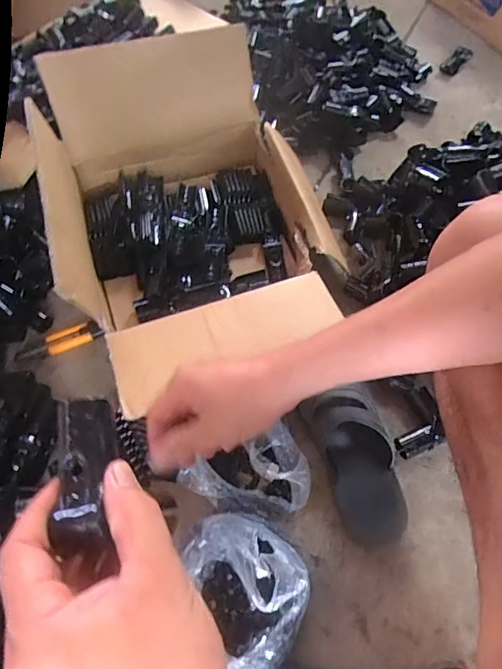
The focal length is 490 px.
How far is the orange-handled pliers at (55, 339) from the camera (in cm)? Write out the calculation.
Edges: (15, 359), (101, 328)
Physical size across the view: about 14.5 cm
Size in the image = sqrt((101 - 15)^2 + (359 - 328)^2) = 91 px
Depth = focal length * physical size / size in the image = 490 * 14.5 / 91 = 78.1 cm
